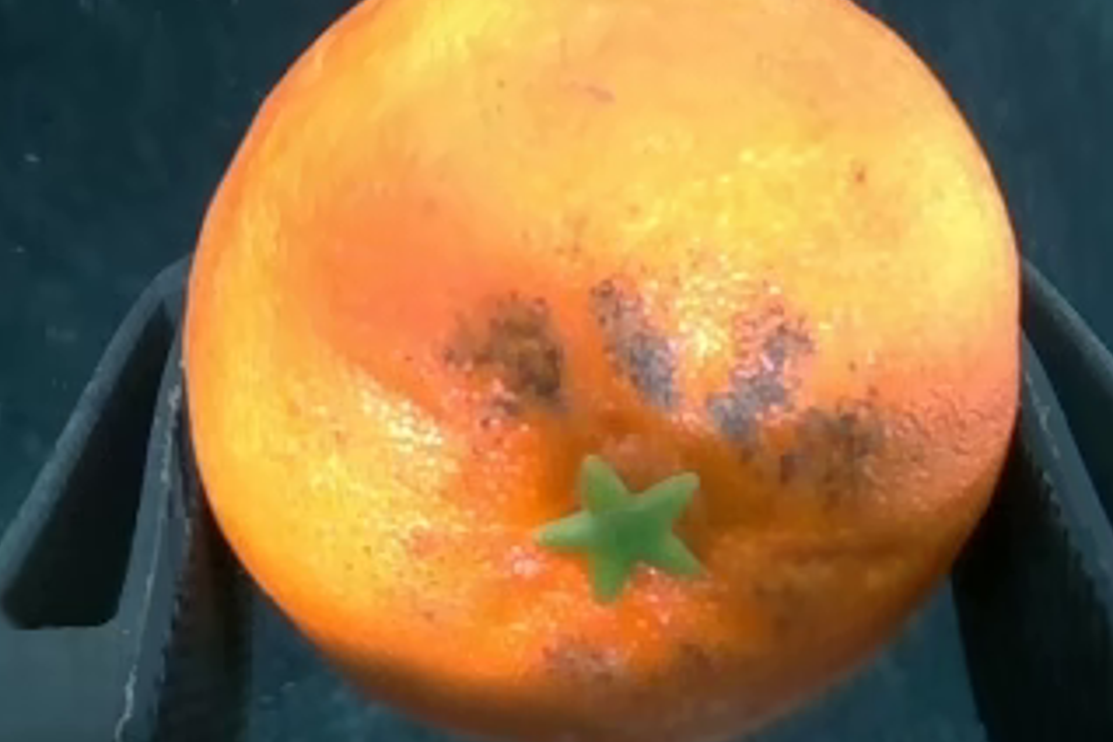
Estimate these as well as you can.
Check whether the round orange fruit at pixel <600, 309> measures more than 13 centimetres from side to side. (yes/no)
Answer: No.
